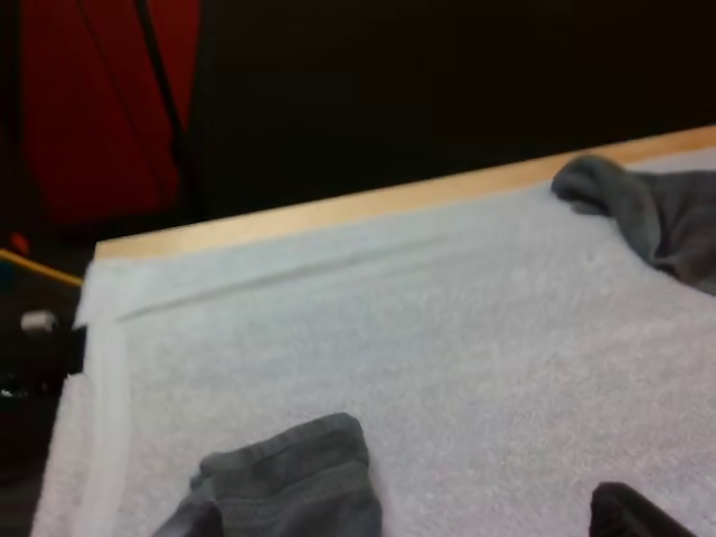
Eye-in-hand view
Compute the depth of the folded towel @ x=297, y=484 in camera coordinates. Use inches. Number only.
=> 19.3
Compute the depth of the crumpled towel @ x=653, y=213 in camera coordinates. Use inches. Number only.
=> 26.3
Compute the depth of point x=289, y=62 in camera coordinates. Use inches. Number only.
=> 45.8
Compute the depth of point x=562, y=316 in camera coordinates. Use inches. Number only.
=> 23.4
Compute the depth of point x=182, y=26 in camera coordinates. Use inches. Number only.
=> 49.3
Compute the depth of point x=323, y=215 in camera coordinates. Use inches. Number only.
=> 29.6
